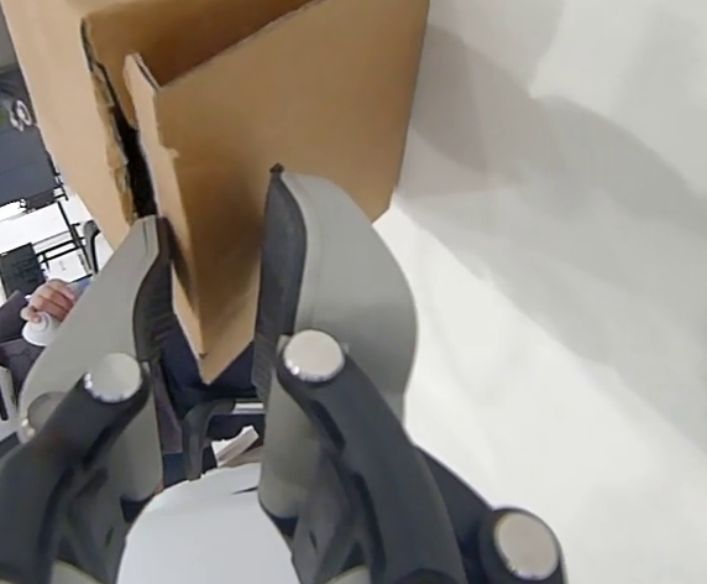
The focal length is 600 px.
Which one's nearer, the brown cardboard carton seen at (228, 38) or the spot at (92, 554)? spot at (92, 554)
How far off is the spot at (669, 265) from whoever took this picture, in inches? 4.6
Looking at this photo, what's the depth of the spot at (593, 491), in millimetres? 172
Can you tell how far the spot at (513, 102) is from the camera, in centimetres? 12.6
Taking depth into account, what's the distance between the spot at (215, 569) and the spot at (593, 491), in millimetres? 356
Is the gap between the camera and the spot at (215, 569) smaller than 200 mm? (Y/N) N
